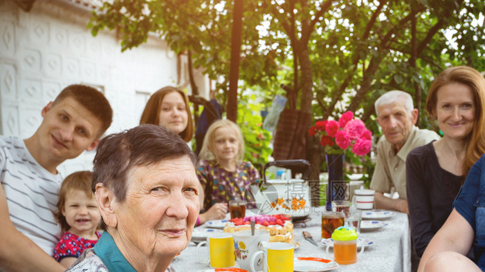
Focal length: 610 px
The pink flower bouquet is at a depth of 2.72 meters.
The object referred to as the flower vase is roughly 0.24 meters long.
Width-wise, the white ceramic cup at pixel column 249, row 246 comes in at 0.11 meters.
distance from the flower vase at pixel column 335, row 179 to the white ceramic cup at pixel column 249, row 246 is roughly 0.99 meters
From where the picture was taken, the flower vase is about 2.58 meters away.
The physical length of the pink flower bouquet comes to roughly 0.28 meters.
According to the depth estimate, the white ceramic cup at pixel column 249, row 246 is 1.66 meters from the camera.
